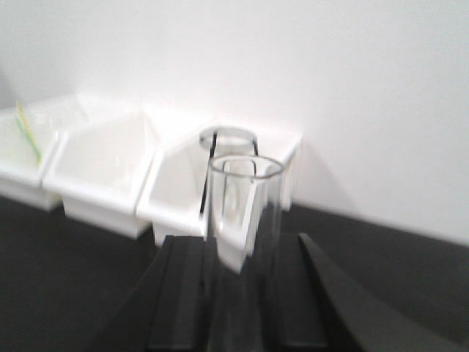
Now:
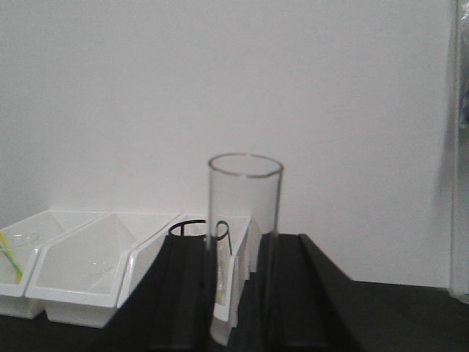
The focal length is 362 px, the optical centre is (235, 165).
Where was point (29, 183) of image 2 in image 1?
[53, 61]
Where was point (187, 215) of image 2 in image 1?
[222, 120]
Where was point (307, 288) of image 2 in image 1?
on the gripper
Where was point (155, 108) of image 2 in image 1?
out of view
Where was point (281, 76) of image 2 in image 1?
out of view
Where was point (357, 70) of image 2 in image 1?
out of view
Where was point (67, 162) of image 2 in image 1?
[93, 41]
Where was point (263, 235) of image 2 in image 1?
on the gripper
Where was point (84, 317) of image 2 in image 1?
[103, 214]
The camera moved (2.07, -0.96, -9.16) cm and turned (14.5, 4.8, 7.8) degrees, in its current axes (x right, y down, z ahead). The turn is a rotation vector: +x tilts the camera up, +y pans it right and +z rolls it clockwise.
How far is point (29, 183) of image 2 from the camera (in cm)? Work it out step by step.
Same point in image 1: (53, 61)
Lens distortion: small
Corrected for the turn = (53, 61) rotated by (-14.5, -4.8, -7.8) degrees = (13, 180)
Disparity in x = 13 - 29 = -16 px
Pixels from centre = 13 - 235 = -222 px
Depth = (focal length × move right - pixels from centre × move ahead) / disparity = (362 × 2.07 - (-222) × (-9.16)) / (-16) = (749.34 - 2033.52) / (-16) = -1284.18 / (-16) = 80.3 cm
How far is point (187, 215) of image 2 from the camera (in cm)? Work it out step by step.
Same point in image 1: (222, 120)
Lens distortion: small
Corrected for the turn = (222, 120) rotated by (-14.5, -4.8, -7.8) degrees = (192, 216)
Disparity in x = 192 - 187 = 5 px, too small to triangulate
Estimated depth ≈ 71.3 cm
